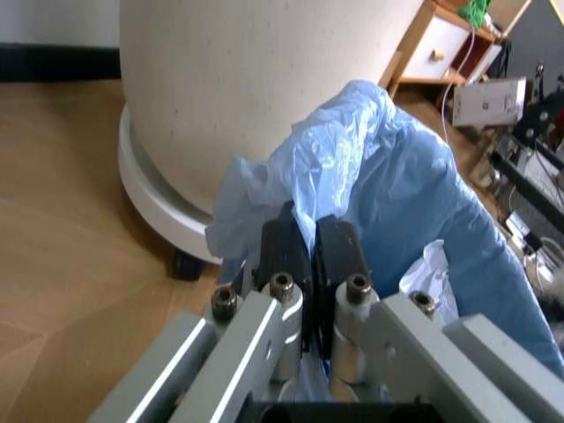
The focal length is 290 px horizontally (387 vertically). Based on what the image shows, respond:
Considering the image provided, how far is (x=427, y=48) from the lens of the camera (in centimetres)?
113.8

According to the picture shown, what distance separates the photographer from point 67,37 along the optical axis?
600mm

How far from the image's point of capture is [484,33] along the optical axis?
148.0 centimetres

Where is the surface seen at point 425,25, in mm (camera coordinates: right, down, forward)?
(529, -505, 1035)

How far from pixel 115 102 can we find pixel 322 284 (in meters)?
0.730

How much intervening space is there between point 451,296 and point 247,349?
0.755ft

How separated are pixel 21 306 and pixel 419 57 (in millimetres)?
1298

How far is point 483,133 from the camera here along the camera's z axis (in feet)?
5.968

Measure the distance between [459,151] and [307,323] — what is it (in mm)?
1737

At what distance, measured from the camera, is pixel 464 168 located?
1.415 metres

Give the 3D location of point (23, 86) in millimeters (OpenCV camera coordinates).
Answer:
(-526, -191, 583)

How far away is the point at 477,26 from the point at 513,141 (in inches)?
18.74

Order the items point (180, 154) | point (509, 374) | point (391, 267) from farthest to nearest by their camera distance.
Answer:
point (180, 154)
point (391, 267)
point (509, 374)

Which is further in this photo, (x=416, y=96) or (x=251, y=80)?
(x=416, y=96)

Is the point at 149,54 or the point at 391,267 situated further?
the point at 149,54

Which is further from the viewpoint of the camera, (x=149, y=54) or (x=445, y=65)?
(x=445, y=65)

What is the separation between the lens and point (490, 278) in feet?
0.728

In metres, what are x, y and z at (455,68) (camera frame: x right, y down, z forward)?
(0.977, -0.596, 1.584)

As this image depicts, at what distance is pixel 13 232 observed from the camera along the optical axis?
43.2cm

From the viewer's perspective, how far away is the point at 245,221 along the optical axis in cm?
13.8

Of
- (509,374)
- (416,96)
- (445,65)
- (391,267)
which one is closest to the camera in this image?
(509,374)

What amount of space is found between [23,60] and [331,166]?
28.61 inches

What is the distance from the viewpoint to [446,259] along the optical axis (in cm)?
23.9
